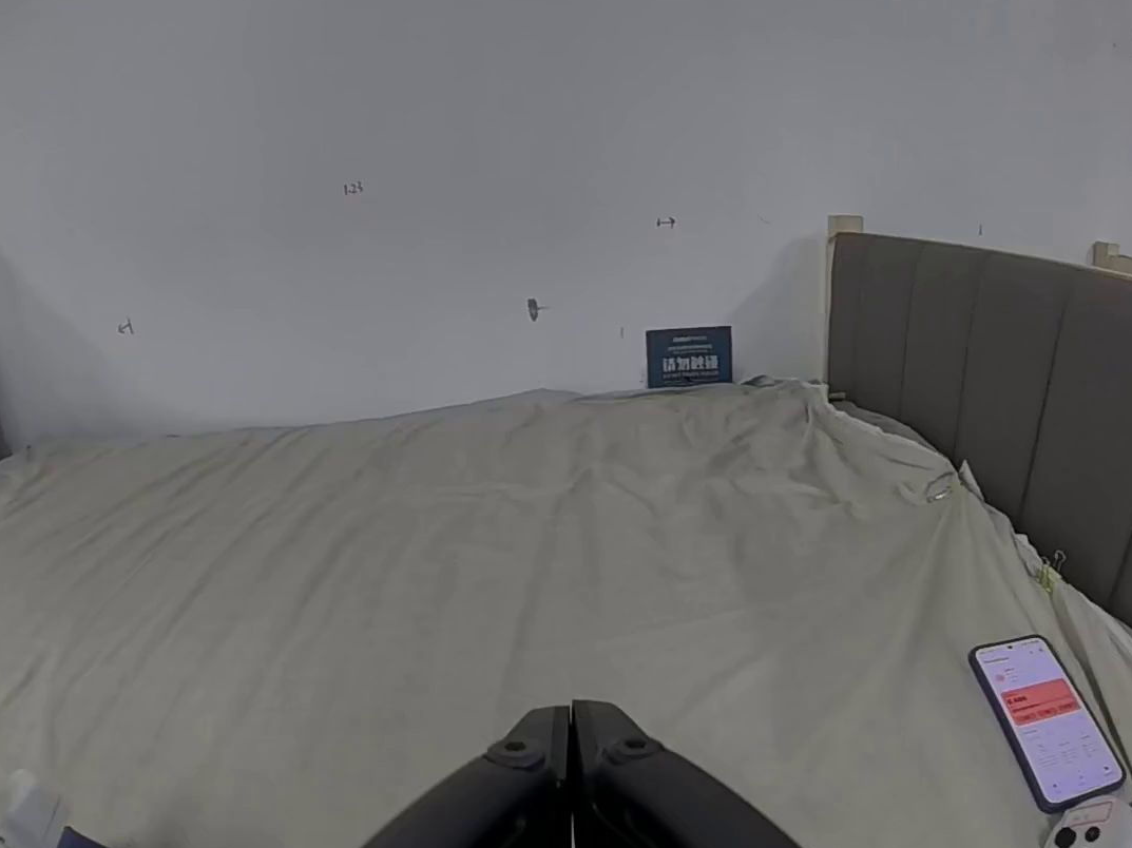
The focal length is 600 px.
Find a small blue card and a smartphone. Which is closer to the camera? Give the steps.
Small blue card: pixel (682, 355), depth ≈ 120.7 cm
Smartphone: pixel (1061, 749), depth ≈ 30.4 cm
Compare the depths: 30.4 < 120.7
Answer: smartphone
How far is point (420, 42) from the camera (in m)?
0.961
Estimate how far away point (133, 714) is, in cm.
40.4
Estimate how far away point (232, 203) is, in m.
1.057
